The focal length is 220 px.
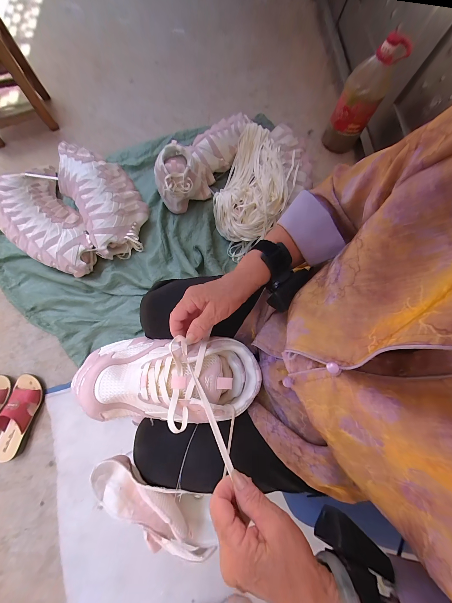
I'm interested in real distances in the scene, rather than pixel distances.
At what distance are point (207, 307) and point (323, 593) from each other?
0.844 feet

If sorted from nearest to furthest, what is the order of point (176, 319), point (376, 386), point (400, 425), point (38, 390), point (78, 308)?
point (400, 425) → point (376, 386) → point (176, 319) → point (38, 390) → point (78, 308)

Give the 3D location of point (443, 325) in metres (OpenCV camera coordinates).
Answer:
(0.127, 0.014, 0.127)

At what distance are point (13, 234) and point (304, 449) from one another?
3.305 feet

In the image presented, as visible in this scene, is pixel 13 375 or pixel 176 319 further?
pixel 13 375

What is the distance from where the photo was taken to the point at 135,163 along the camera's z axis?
957mm

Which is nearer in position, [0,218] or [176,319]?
[176,319]

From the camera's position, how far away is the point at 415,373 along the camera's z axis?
6.56 inches

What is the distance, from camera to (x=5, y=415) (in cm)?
60.1

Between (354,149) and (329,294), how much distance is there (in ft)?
4.308

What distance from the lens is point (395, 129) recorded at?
1.041m

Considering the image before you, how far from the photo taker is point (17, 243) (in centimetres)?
73.0

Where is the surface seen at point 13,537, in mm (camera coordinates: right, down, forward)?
(-572, 636, 582)

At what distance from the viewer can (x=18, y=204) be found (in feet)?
2.389

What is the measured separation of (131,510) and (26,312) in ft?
2.394

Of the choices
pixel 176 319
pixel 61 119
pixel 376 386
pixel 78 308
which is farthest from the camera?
pixel 61 119

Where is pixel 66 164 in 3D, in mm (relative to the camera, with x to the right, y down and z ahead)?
(-592, -506, 810)

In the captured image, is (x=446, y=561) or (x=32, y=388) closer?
(x=446, y=561)

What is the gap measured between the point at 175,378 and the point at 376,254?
0.265 meters

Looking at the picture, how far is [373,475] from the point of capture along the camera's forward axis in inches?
7.26

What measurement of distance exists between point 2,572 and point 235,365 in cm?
88.0

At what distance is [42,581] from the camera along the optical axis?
0.556 metres

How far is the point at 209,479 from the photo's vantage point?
1.012 ft
